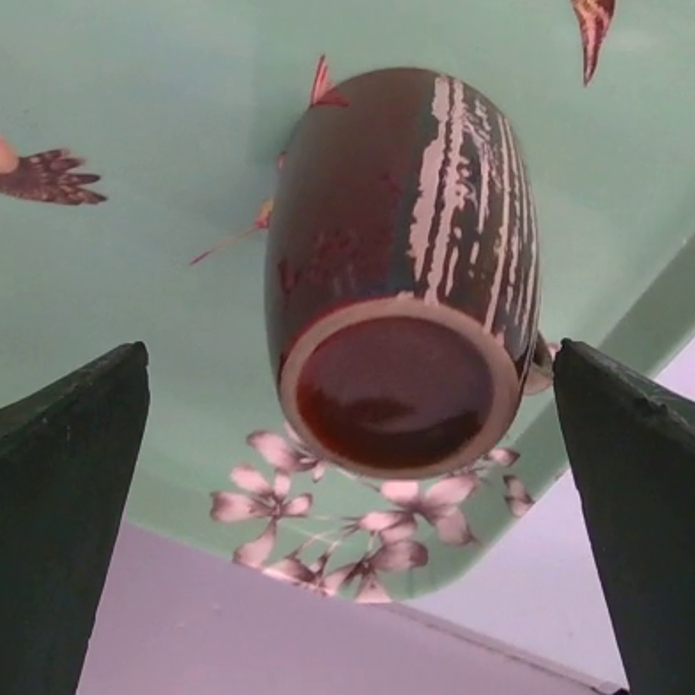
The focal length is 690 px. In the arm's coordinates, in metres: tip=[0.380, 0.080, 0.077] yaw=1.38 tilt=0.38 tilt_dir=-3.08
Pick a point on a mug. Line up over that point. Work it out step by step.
Mug: pixel (407, 349)
Spot straight below the gripper: (351, 357)
Error right in the image: about 0.013 m
Error up in the image: about 0.019 m
Image right, in the arm's axes = (cos(yaw), sin(yaw)) = (cos(1.38), sin(1.38)) = (0.190, 0.982)
Image up, in the arm's axes = (-sin(yaw), cos(yaw)) = (-0.982, 0.190)
Move = error right * image right + error up * image up = 0.013 * (0.190, 0.982) + 0.019 * (-0.982, 0.190) = (-0.016, 0.016) m
New position = tip + move = (0.380, 0.080) + (-0.016, 0.016) = (0.364, 0.096) m
Distance to move = sqrt((-0.016)^2 + 0.016^2) = 0.023 m
Already lined up (within 0.02 m)? 0.023 >= 0.02, so no
